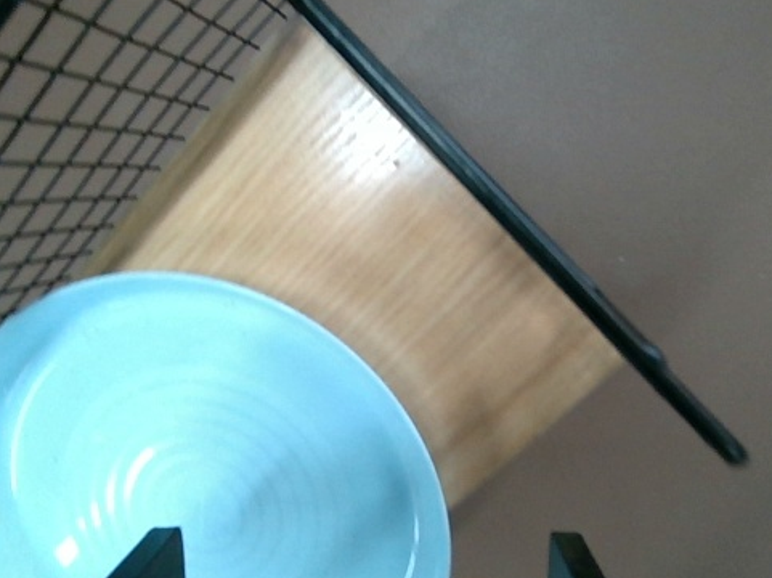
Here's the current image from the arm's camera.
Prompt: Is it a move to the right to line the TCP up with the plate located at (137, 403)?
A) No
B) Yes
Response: A) No

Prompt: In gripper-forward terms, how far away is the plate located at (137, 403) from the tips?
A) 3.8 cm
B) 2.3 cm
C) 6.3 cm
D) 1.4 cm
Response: C) 6.3 cm

